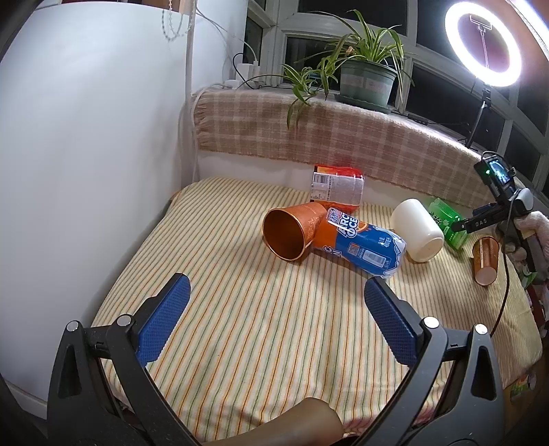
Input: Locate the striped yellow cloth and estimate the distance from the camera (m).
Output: column 240, row 326, 0.207 m
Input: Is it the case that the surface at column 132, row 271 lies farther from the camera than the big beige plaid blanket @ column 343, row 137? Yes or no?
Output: No.
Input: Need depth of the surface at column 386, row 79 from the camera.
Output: 0.361 m.
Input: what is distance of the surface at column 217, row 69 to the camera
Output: 0.449 m.
